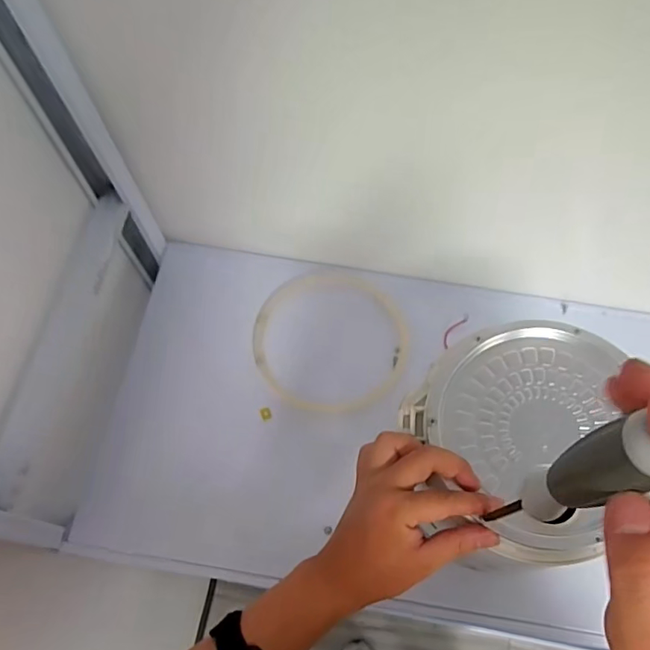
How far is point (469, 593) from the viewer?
4.224 ft

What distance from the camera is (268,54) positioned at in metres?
0.651

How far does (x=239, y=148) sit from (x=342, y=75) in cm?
14.7

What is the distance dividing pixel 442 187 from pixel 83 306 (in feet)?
1.508

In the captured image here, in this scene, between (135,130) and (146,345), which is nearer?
(135,130)

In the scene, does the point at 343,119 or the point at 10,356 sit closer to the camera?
the point at 10,356

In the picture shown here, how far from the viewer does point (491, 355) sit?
44.0cm

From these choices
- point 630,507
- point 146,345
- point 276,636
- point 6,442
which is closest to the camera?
point 630,507

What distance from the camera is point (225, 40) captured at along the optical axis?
62.6cm

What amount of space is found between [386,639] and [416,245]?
110.1 centimetres

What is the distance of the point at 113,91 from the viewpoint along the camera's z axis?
570 mm

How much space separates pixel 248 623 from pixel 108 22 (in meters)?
0.526

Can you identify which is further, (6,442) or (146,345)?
(146,345)

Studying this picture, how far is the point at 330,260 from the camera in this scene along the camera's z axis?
75.2 centimetres

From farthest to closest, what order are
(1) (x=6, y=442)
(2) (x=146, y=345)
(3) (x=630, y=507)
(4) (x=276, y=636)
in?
(2) (x=146, y=345) > (1) (x=6, y=442) > (4) (x=276, y=636) > (3) (x=630, y=507)

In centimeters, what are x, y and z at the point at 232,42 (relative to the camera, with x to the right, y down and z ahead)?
(-9.2, -28.7, 63.3)

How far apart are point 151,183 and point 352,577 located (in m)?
0.489

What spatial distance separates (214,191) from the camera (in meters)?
0.684

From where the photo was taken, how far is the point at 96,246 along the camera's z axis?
64.2 cm

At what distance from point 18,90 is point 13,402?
0.934ft

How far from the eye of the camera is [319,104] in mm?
694

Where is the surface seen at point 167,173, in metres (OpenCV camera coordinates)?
(-0.170, -0.159, 0.648)

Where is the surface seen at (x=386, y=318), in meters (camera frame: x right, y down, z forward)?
(0.080, -0.003, 0.675)
